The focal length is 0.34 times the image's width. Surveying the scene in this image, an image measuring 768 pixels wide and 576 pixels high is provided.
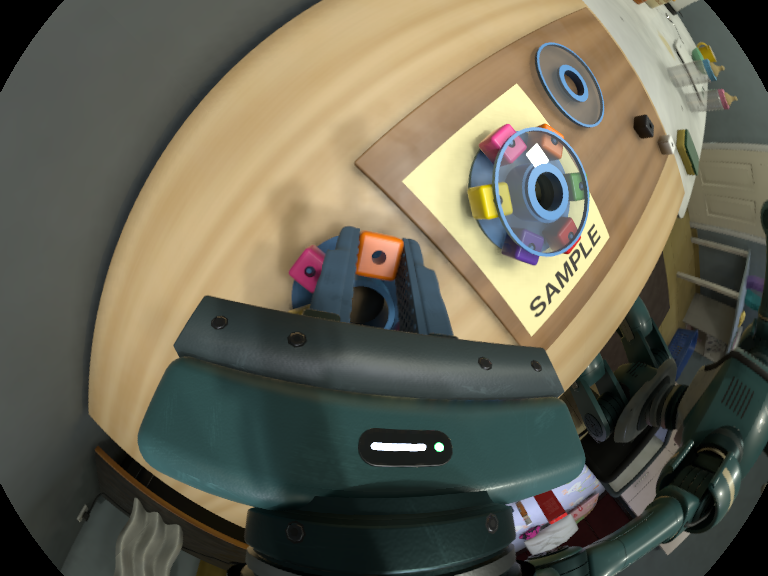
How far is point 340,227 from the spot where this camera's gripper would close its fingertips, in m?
0.05

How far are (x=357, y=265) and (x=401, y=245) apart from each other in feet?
0.08

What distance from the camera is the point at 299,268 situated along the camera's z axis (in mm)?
165

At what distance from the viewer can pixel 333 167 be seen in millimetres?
176

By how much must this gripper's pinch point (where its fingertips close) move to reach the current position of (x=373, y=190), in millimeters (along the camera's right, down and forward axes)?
(-4, -49, 34)

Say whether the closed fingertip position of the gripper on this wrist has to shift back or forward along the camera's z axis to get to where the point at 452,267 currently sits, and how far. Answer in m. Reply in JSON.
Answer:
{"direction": "forward", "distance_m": 0.056}

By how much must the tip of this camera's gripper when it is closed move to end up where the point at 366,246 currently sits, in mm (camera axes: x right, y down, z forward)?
(-5, 2, -17)

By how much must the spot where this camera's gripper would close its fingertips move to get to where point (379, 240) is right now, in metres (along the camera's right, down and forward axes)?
(0.001, -0.001, -0.017)

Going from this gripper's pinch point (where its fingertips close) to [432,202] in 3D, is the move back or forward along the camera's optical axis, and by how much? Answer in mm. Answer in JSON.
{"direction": "forward", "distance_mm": 32}

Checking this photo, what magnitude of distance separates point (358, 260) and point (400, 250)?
2.3cm

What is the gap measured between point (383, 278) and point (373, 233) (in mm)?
25

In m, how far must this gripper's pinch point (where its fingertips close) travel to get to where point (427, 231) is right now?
0.06

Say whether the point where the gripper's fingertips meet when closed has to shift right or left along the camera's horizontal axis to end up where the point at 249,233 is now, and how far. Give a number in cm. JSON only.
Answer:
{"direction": "left", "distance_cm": 10.2}

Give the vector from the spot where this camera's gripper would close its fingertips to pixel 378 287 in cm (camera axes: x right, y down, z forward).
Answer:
(0.0, 2.4, 2.3)

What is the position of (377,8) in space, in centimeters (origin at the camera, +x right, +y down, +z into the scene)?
(-0.6, -25.0, 13.5)

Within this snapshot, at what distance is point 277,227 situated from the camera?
0.18 metres

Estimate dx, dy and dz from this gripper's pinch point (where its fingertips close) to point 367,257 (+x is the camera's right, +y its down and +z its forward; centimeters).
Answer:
(-0.5, 0.8, -1.6)

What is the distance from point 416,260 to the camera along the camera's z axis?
0.13m

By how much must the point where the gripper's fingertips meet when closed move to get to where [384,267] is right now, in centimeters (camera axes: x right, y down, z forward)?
(0.4, 1.3, -1.3)

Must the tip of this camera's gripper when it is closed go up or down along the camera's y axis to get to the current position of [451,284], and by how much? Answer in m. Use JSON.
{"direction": "down", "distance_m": 0.021}
